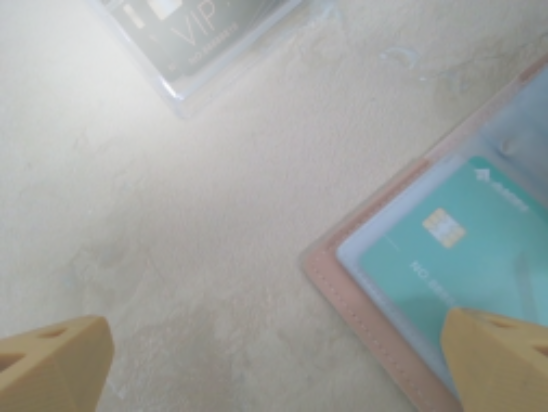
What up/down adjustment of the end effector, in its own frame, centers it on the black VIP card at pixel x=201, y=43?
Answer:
up: 71 millimetres
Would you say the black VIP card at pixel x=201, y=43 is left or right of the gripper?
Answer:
left
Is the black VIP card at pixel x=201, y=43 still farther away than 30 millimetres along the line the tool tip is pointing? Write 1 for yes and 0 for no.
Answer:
1
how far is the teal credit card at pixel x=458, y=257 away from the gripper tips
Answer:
59 millimetres
